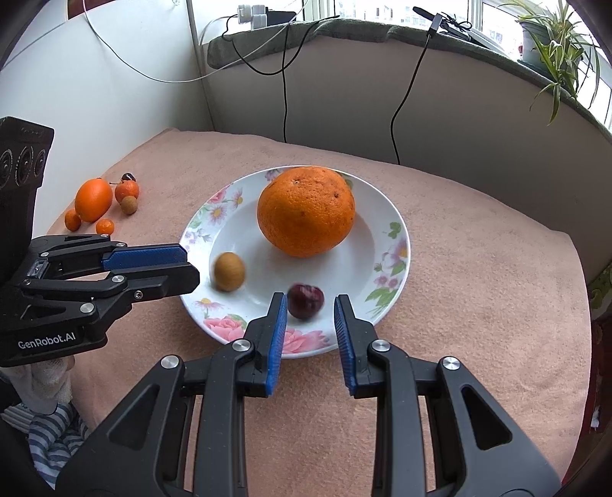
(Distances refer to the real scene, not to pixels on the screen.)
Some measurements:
Point (249, 434) from point (217, 194), distance?
=> 19.8 centimetres.
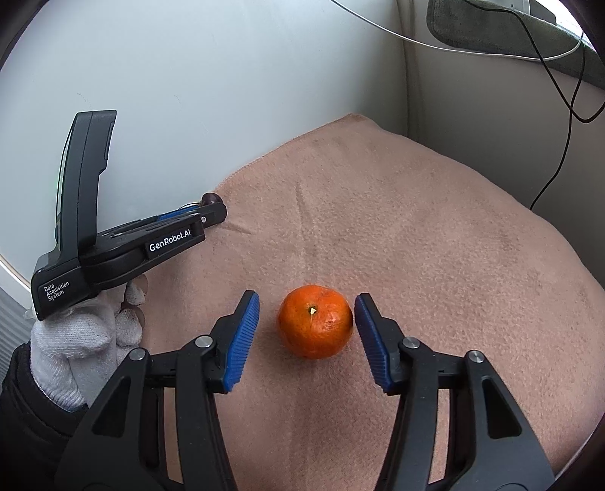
Point (153, 99) from point (259, 269), distance?
=> 17.6 centimetres.
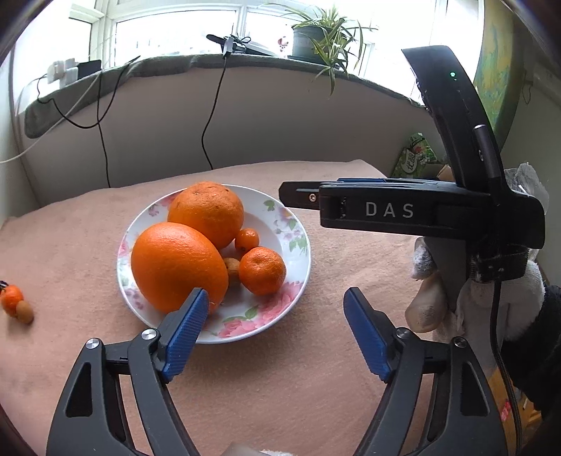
Point (224, 153) from point (333, 295), distance?
=> 38.1 centimetres.
